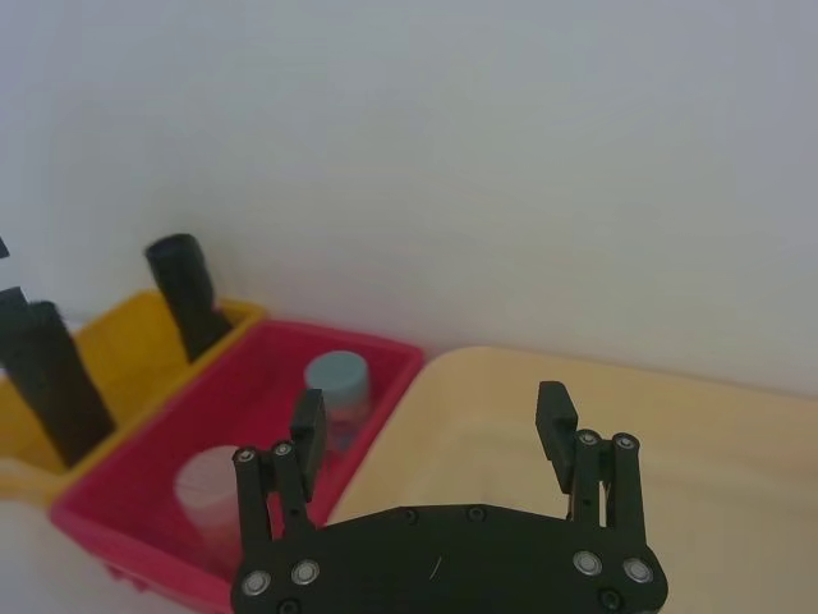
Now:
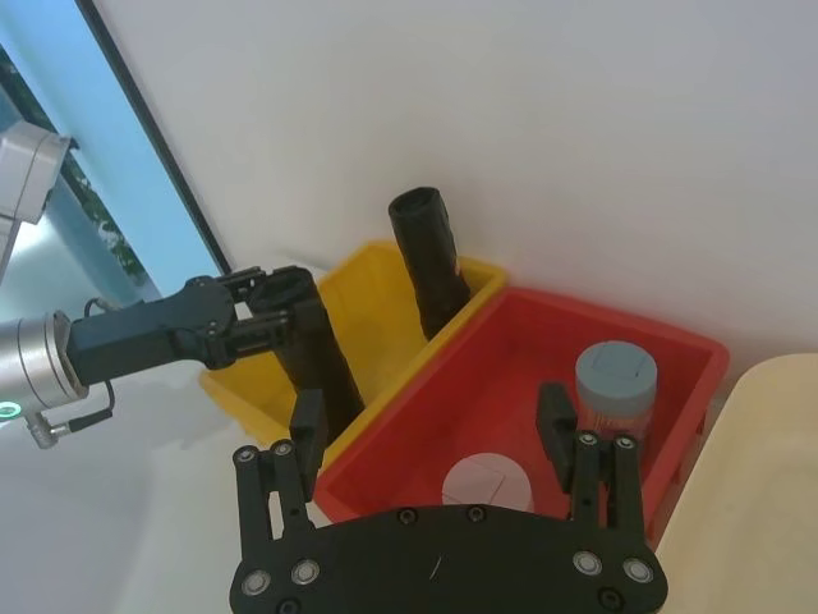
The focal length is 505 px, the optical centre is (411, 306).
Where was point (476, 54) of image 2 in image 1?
[217, 124]
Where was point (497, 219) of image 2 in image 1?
[252, 262]
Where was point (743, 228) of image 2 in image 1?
[422, 259]
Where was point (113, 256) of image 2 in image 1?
out of view
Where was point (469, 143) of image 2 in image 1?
[221, 197]
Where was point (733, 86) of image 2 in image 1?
[392, 158]
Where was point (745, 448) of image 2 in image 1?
[443, 426]
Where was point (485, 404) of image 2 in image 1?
[246, 425]
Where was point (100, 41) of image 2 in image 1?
out of view
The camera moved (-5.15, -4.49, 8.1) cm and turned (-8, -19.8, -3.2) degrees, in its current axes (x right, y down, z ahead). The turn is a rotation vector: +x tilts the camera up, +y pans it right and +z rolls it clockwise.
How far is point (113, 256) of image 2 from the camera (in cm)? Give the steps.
Match in image 1: out of view, so can't triangulate
Estimated depth ~ 198.0 cm
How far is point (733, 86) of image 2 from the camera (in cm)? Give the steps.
Match in image 1: (392, 158)
Lens distortion: small
Corrected for the turn = (392, 158) rotated by (8, 19.8, 3.2) degrees = (587, 71)
Disparity in x = 587 - 733 = -146 px
Pixels from centre = 587 - 411 = 176 px
Depth = (focal length * move right - pixels from centre * move ahead) / disparity = (505 * (-5.15) - 176 * 8.1) / (-146) = (-2600.75 - 1425.6) / (-146) = -4026.35 / (-146) = 27.6 cm
